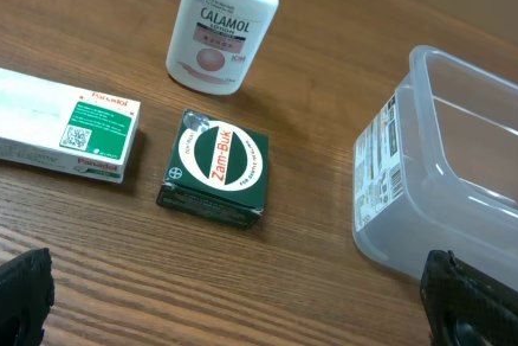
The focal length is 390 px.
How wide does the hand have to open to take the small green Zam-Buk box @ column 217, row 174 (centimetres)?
About 6.0 cm.
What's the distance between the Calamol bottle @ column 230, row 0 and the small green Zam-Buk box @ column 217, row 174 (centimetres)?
11.0 cm or so.
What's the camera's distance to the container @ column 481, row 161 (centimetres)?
About 32.5 cm.
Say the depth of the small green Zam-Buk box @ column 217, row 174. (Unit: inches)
9.1 in from the camera.
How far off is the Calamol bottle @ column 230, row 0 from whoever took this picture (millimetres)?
Somewhere near 243 mm.
